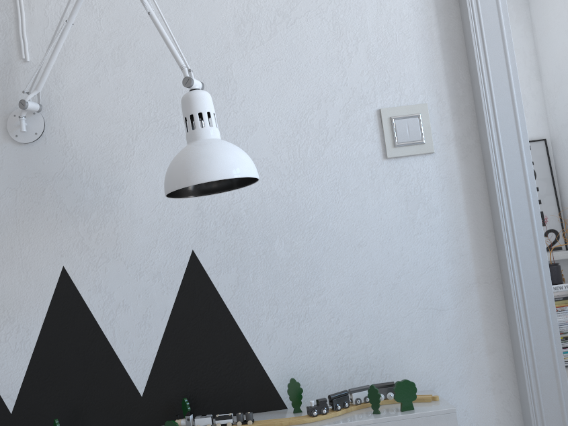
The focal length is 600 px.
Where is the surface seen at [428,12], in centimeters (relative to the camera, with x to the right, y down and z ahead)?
(37, -52, 155)

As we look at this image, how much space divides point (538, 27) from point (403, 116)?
3.49m

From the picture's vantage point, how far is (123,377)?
1447 mm

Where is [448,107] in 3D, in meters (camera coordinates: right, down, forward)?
(0.42, -0.27, 1.53)

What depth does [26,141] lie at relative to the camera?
4.82 ft

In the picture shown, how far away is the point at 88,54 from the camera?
4.92 ft

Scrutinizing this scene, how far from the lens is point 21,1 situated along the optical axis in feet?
4.91

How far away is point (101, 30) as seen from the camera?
1.50 metres

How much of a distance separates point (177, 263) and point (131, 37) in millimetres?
584

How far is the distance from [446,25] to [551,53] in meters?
3.19

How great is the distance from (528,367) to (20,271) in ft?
4.11

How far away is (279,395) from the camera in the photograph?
1.46 meters

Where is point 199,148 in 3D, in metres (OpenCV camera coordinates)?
(-0.17, -0.13, 1.19)

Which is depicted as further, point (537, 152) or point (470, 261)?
point (537, 152)

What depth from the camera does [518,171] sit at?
1478mm

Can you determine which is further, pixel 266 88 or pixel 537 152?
pixel 537 152

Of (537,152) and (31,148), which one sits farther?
(537,152)

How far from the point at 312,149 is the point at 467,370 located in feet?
2.19

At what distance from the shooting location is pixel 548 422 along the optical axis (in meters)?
1.44

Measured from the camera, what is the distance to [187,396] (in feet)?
4.76

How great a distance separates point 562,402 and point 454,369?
26 centimetres
